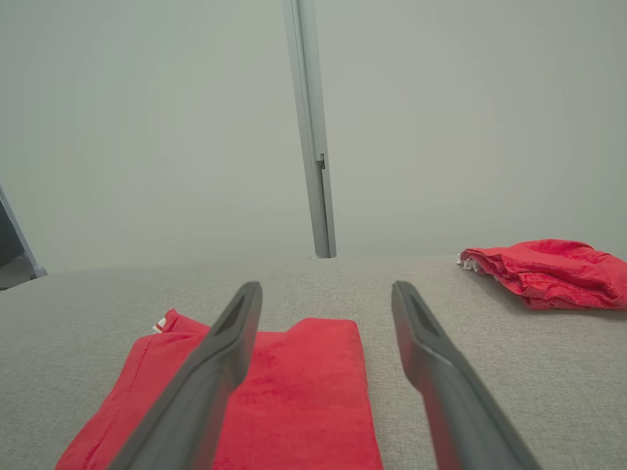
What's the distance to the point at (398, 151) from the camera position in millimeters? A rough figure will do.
It's about 715 mm away.
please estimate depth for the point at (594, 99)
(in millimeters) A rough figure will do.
I'd estimate 594 mm.
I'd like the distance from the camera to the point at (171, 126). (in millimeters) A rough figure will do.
Estimated at 826 mm.
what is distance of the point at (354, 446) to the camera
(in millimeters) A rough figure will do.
Its depth is about 173 mm.
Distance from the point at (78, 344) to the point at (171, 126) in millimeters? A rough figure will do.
The distance is about 624 mm.
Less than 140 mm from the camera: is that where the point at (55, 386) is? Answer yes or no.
no
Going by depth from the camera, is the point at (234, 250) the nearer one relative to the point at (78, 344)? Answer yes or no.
no
